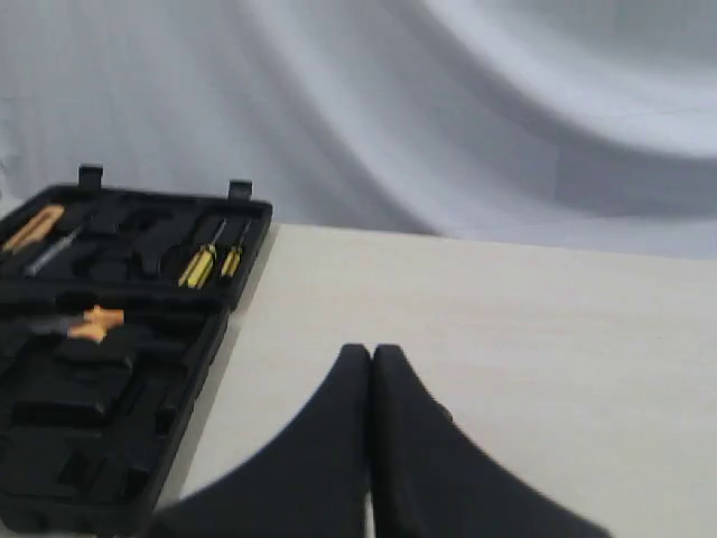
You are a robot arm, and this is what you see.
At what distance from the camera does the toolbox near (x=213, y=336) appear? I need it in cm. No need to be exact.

44 cm.

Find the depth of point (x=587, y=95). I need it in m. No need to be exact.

1.07 m.

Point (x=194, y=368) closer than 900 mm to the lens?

Yes.

